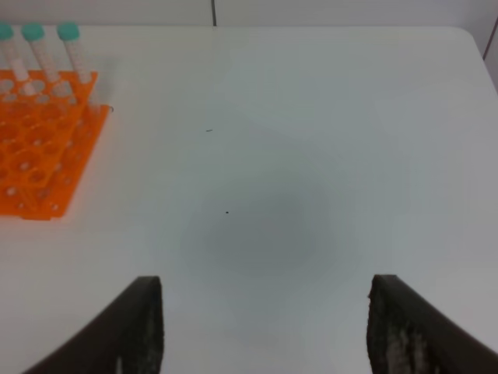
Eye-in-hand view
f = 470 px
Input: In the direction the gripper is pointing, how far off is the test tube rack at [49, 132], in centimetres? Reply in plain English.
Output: Along where the gripper points, the separation between its tips and the test tube rack at [49, 132] is 35.1 centimetres.
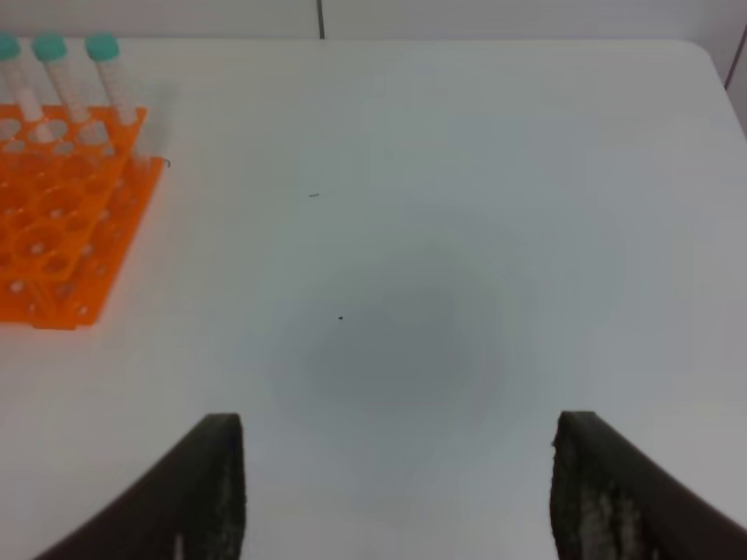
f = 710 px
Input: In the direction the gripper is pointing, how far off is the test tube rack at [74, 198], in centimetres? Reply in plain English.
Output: Along where the gripper points, the separation between its tips and the test tube rack at [74, 198] is 35.2 centimetres.
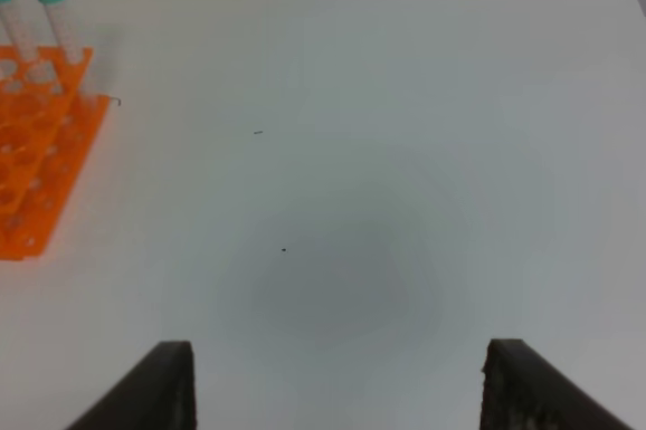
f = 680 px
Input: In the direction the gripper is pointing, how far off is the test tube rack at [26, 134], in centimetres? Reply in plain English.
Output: Along where the gripper points, the separation between its tips and the test tube rack at [26, 134] is 35.1 centimetres.
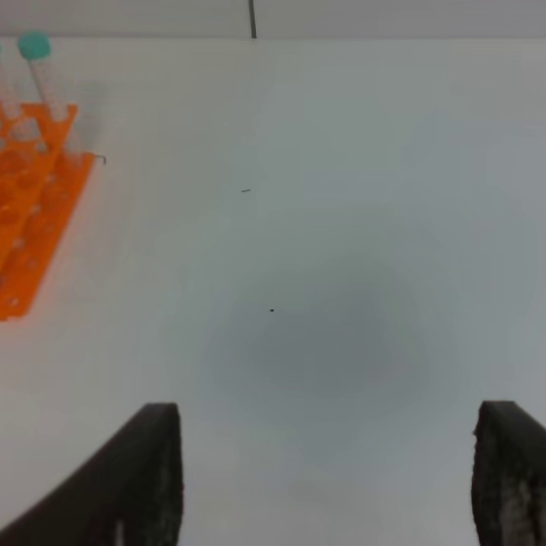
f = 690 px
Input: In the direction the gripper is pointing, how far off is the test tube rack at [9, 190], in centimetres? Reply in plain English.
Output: Along where the gripper points, the separation between its tips and the test tube rack at [9, 190] is 35.2 centimetres.
